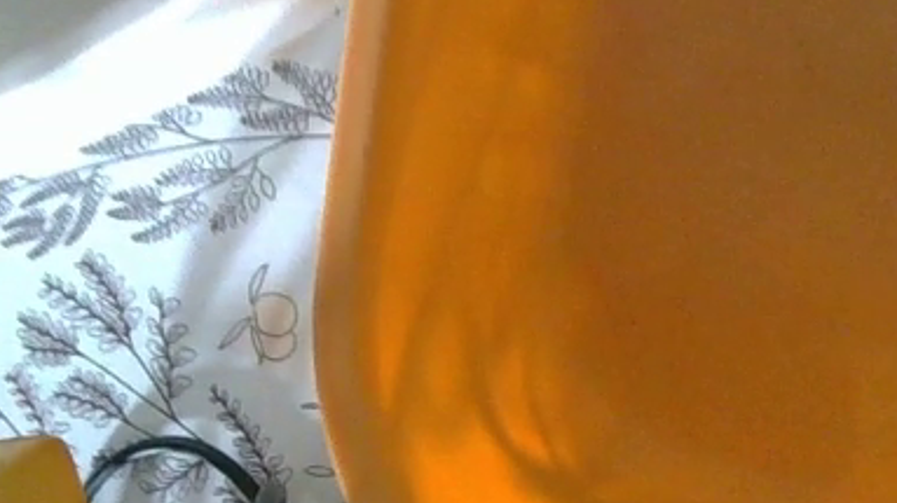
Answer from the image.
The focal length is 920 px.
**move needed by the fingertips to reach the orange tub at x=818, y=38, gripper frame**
Right: 2.0 inches / up: 0.7 inches / forward: 3.2 inches.

